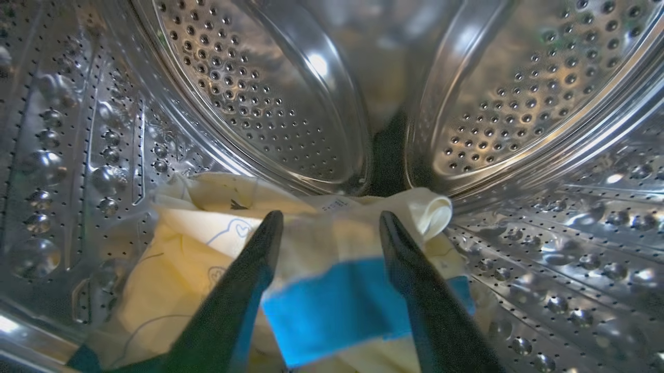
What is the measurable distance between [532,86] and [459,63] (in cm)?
7.8

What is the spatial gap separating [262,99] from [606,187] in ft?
1.17

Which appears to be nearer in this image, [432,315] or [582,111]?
[432,315]

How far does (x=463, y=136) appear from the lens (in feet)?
0.95

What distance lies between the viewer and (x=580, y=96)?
238 mm

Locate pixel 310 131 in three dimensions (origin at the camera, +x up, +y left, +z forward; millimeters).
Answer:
(62, 25, 320)

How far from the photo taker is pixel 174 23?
263 mm

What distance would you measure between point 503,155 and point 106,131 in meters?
0.40

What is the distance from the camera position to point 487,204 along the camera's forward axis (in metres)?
0.30

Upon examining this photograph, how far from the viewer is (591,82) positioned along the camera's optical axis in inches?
9.03

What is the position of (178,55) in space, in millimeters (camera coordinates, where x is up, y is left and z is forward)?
(142, 172, 282)

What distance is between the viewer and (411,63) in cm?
24.7

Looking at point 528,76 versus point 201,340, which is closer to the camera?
point 201,340

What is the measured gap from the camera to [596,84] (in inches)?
8.98

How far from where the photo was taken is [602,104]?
9.15 inches

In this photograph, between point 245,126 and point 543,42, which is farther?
point 245,126

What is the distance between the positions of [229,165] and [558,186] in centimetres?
37.4
